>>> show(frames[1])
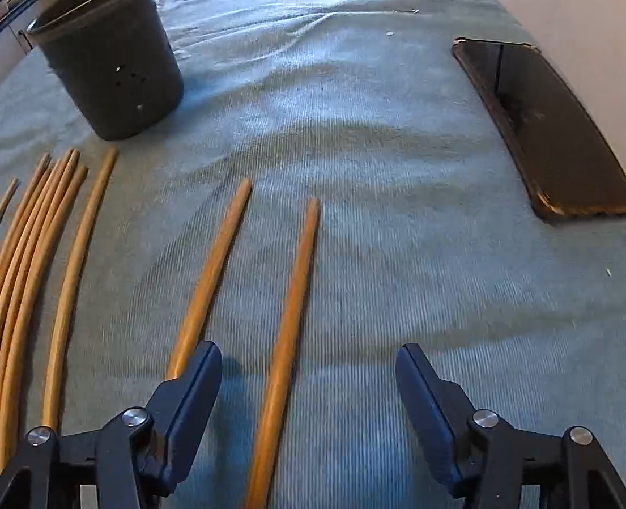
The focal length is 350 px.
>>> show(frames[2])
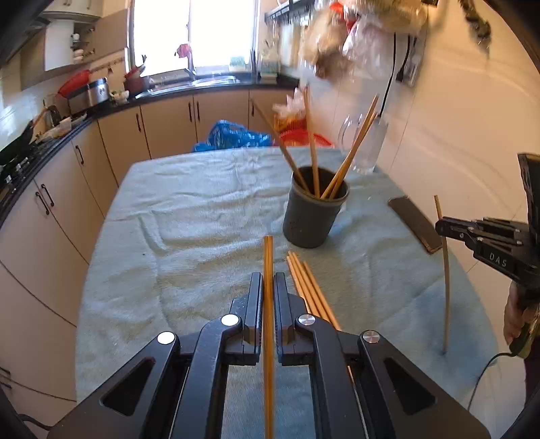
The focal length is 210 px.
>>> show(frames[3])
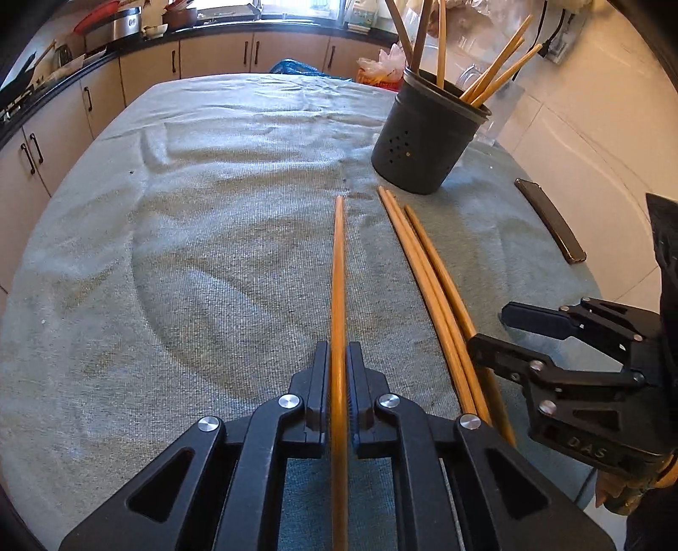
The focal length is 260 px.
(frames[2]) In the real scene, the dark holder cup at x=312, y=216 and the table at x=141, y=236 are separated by 27.4 cm, point to point.
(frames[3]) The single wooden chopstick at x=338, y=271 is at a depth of 15.2 cm.
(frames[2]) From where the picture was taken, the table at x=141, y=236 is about 30.3 cm away.
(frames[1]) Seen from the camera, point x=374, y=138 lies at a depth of 17.4 cm.
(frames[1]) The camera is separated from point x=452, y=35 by 22.5 cm.
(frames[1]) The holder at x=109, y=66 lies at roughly 15.0 cm from the camera.
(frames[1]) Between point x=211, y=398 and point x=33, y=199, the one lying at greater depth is point x=33, y=199.
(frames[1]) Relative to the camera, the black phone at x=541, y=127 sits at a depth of 16.3 cm.
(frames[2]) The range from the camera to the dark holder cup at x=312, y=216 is 26.9 cm.
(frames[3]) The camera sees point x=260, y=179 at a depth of 18.5 cm.
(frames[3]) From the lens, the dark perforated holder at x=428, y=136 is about 17.2 cm away.
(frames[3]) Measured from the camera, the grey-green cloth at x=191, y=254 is 13.9 cm away.
